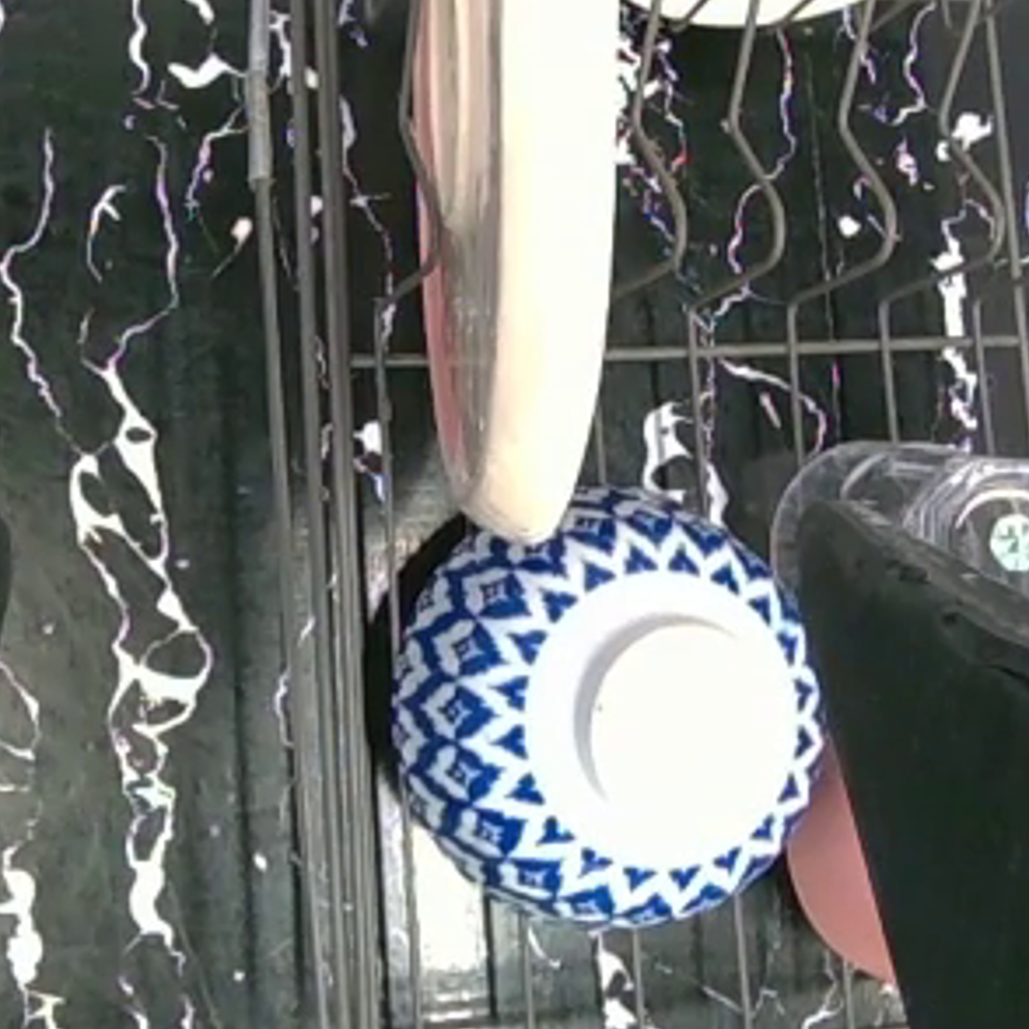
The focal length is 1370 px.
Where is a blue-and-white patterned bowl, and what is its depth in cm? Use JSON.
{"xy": [603, 719], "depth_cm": 31.0}
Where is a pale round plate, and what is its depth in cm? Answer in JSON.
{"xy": [516, 89], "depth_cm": 19.8}
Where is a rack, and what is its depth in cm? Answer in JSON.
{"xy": [922, 211], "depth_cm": 43.4}
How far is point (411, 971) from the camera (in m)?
0.373
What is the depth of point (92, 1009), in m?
0.357
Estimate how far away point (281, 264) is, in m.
0.395
